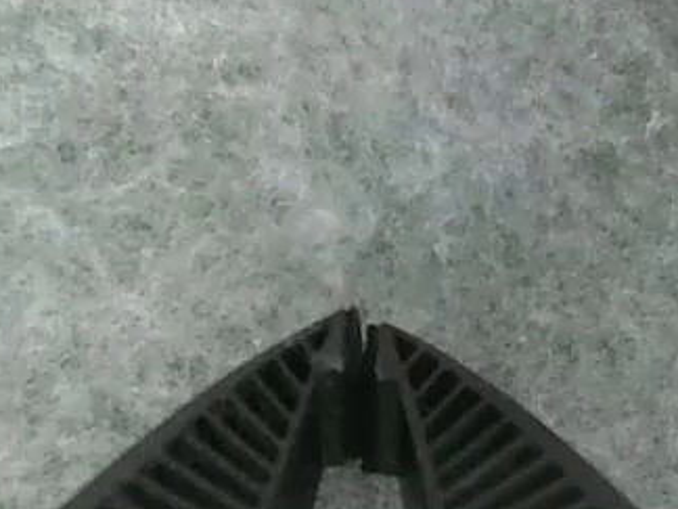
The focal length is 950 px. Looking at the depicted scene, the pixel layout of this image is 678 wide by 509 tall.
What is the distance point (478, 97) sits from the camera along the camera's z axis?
135 mm

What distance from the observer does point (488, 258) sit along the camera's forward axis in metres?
0.134

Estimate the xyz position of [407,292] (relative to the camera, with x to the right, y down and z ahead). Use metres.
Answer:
(0.010, 0.005, 0.134)

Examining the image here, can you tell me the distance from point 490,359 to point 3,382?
66 mm

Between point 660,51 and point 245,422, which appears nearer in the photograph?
point 245,422

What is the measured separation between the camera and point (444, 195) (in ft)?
0.440

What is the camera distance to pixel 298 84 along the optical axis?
0.135 m

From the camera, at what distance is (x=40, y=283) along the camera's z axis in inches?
5.27

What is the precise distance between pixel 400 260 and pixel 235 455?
4.1 centimetres

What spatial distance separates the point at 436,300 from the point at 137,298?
0.136 ft

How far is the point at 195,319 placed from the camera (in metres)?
0.134

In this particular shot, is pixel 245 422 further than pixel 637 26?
No

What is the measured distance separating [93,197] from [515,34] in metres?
0.064

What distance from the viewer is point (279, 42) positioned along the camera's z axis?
5.31 inches

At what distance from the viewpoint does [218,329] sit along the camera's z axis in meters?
0.134

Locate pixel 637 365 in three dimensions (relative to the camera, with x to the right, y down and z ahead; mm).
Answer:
(42, 16, 133)

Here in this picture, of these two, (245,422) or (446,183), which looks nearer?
(245,422)

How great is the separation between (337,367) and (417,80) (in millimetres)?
45

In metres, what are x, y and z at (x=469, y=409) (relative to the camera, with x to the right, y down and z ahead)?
(0.015, 0.018, 0.112)

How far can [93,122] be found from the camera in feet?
0.442

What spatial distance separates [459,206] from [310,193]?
0.069 ft
